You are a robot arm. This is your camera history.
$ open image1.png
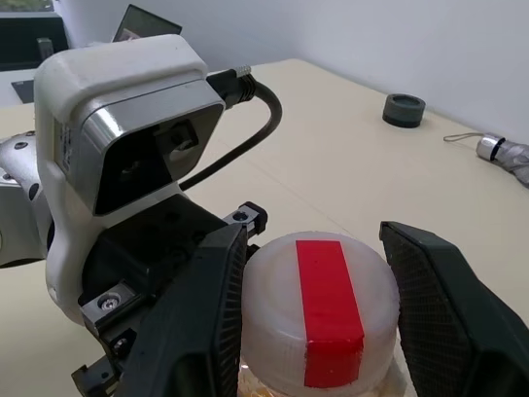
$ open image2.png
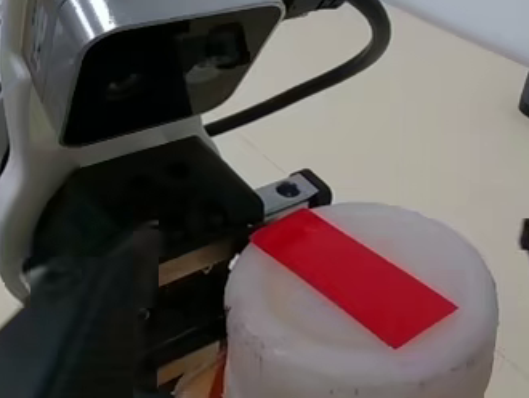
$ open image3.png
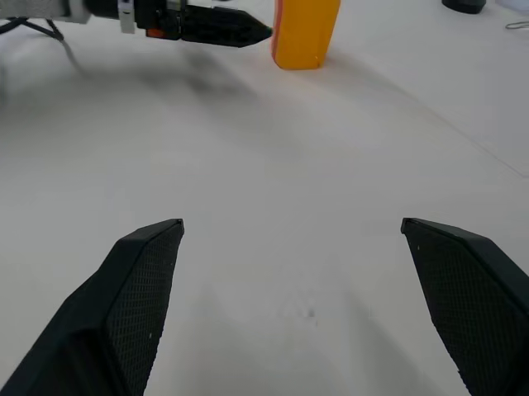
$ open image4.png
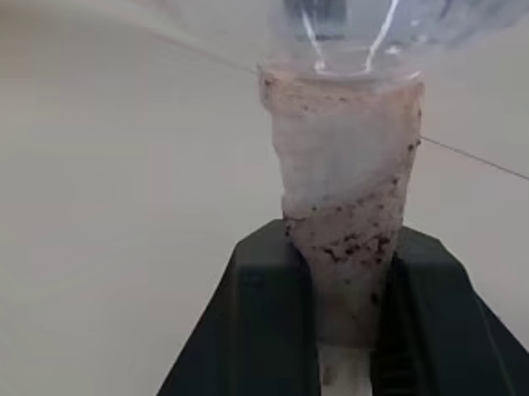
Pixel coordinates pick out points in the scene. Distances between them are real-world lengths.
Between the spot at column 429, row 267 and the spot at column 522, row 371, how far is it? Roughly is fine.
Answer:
15 mm
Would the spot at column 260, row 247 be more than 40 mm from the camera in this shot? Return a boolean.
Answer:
true
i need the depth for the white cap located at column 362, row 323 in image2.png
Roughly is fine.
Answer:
97 mm
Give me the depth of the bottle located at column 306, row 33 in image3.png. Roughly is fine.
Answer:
313 mm
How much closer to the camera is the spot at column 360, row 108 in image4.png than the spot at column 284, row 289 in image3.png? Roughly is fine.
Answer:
108 mm
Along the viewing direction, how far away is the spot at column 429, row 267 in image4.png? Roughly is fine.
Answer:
78 mm
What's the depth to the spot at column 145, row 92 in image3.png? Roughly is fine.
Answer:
289 mm
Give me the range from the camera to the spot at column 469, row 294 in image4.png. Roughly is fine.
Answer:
74 mm
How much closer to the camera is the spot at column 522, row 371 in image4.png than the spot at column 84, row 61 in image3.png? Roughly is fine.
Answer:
247 mm
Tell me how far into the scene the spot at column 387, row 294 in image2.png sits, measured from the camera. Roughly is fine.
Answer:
102 mm
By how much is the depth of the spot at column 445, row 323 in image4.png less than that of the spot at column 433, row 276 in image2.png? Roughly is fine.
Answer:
35 mm
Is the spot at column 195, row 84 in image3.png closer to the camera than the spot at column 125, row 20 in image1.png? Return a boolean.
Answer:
true
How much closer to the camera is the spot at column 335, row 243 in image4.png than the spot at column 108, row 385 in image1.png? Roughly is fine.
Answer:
55 mm
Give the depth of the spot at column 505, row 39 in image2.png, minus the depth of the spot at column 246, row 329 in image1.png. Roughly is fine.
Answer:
633 mm
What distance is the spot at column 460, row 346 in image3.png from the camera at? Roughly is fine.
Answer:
74 mm
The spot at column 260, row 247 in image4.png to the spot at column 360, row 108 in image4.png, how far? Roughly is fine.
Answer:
20 mm
